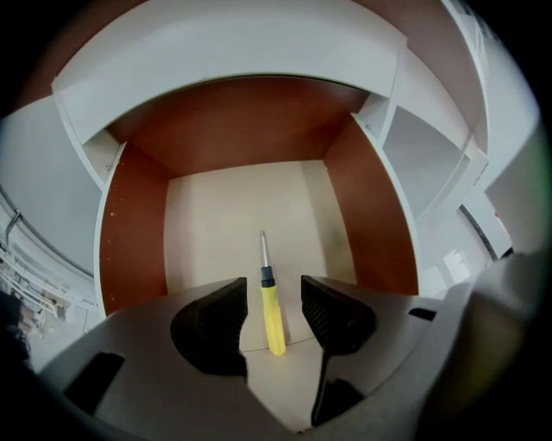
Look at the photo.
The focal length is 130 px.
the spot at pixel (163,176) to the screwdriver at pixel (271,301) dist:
235 mm
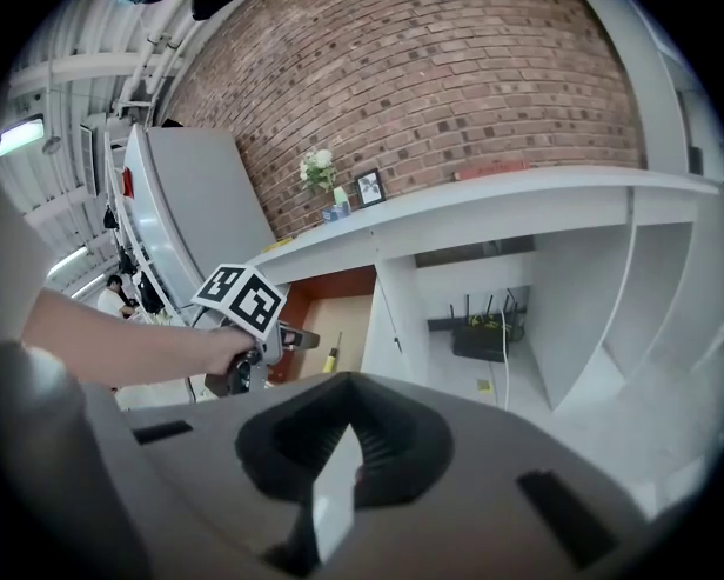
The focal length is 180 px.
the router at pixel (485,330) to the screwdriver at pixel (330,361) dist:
770 mm
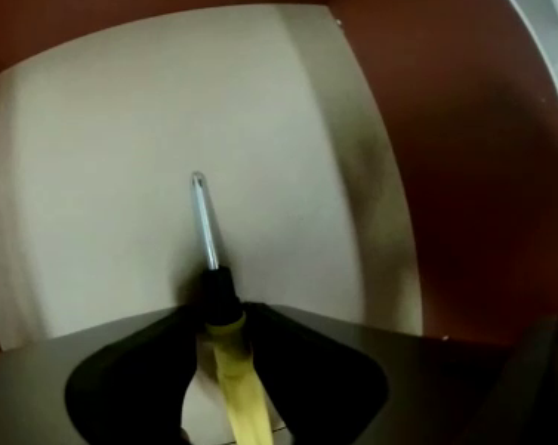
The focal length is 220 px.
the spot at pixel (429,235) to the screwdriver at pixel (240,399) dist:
143 mm
